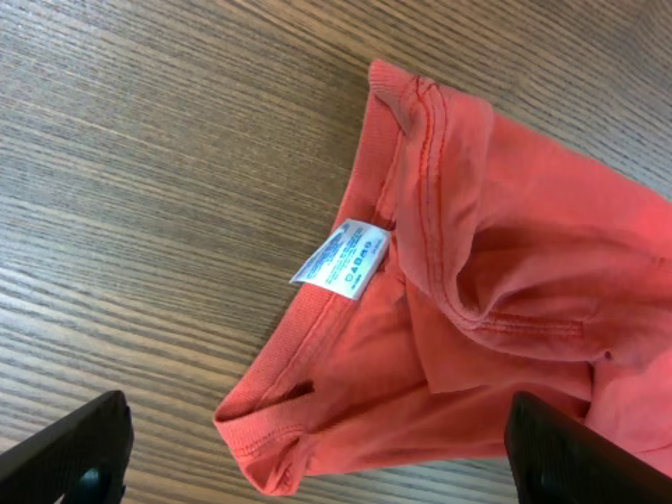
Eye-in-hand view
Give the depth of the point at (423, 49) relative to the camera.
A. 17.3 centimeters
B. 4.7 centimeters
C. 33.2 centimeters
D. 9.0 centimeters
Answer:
A
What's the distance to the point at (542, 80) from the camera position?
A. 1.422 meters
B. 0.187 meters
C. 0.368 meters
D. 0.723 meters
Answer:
B
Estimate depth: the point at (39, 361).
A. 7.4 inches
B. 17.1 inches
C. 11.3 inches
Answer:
A
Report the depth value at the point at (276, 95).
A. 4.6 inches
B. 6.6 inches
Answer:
B
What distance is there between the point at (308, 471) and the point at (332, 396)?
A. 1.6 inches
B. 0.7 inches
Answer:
A
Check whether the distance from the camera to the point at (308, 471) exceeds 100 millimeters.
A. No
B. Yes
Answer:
B
